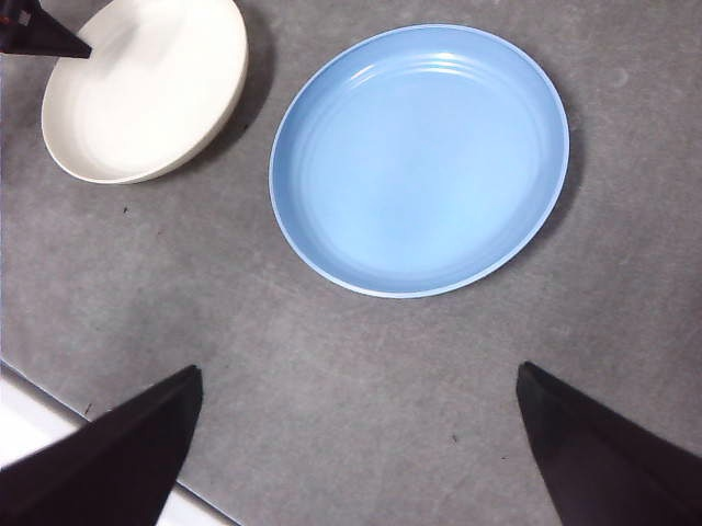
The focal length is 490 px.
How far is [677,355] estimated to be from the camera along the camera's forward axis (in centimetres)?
27.8

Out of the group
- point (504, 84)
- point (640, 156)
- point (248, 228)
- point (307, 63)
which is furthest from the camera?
point (307, 63)

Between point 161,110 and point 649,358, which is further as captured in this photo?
point 161,110

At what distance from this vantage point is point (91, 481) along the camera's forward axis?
8.0 centimetres

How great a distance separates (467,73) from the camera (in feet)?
1.170

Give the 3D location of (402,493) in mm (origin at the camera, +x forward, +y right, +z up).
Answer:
(295, 25, -138)

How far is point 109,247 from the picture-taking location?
0.407 meters

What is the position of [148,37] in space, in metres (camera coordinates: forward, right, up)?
(0.447, -0.190, 0.202)

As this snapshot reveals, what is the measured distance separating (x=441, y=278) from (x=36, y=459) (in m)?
0.258

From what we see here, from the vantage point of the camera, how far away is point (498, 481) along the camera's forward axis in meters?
0.283

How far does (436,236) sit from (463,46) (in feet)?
0.458

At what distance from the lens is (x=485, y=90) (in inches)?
13.81

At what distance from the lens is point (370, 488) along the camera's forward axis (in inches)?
11.82

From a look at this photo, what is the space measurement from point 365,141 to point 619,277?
192 millimetres

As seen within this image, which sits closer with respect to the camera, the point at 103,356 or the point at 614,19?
the point at 614,19

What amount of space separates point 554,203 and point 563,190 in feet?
0.122

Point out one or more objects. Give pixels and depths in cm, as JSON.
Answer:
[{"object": "blue plate", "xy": [420, 159], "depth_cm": 35.2}]

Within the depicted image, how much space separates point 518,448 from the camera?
28.5 cm
